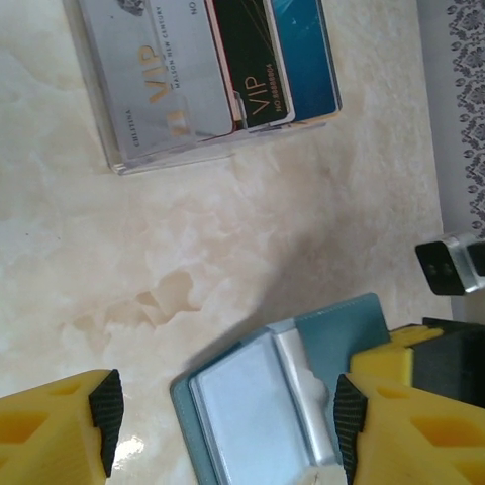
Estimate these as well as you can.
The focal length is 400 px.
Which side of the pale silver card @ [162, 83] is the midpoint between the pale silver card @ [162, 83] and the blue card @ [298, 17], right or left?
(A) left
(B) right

B

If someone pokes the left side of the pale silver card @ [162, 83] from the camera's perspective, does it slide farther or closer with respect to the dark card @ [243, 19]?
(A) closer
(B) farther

A

